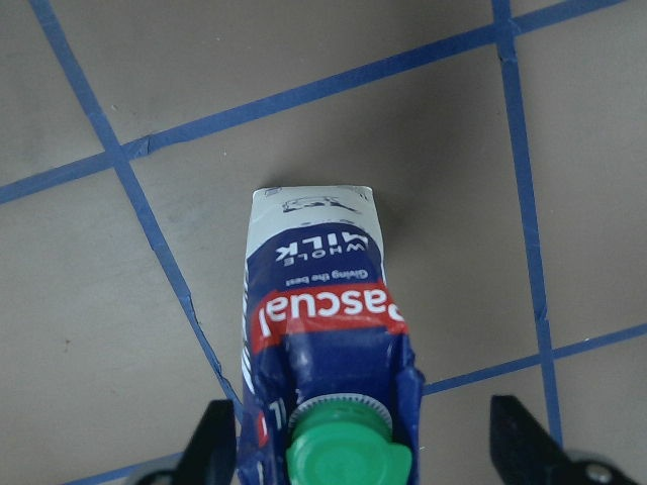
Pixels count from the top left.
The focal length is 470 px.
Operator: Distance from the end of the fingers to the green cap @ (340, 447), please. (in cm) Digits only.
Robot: 3.4
